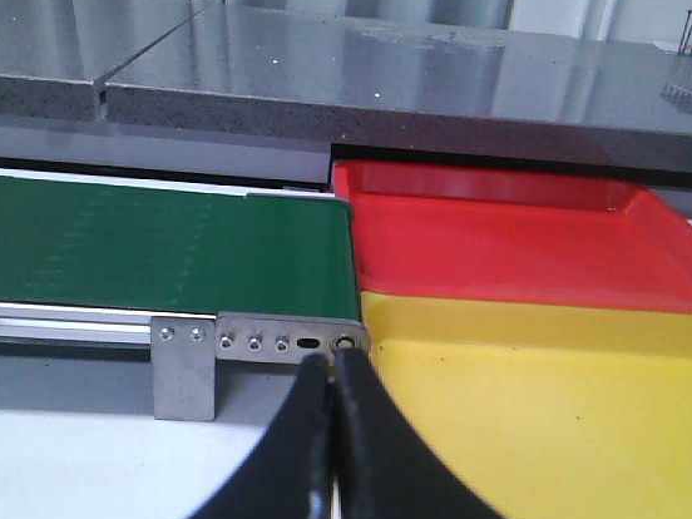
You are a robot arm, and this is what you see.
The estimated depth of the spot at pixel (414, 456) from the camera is 80 mm.
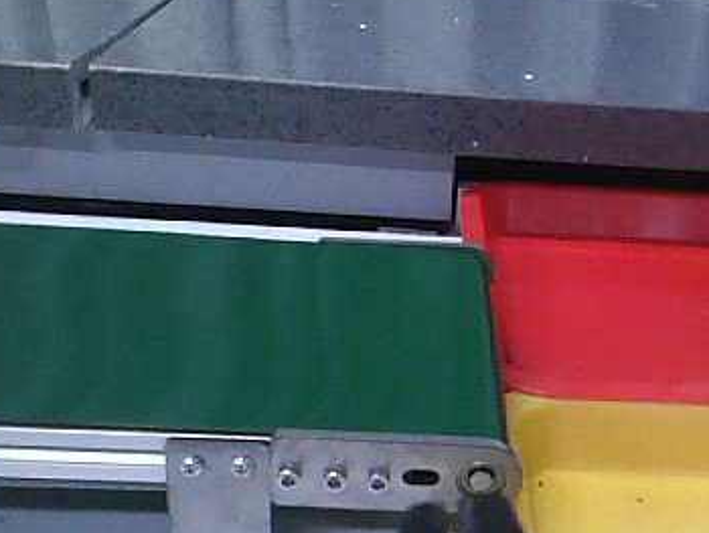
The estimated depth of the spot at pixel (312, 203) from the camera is 649 mm.
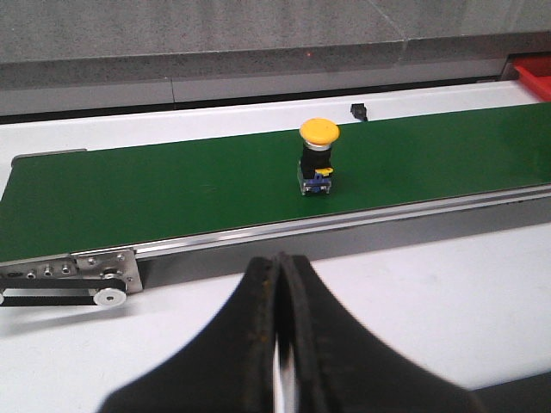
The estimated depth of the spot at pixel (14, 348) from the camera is 382 mm.
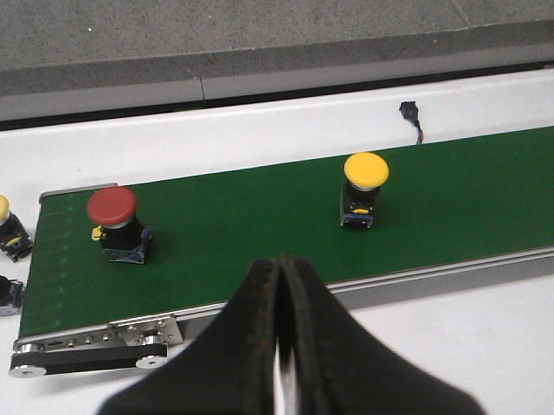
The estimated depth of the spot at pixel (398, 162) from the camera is 469 mm.
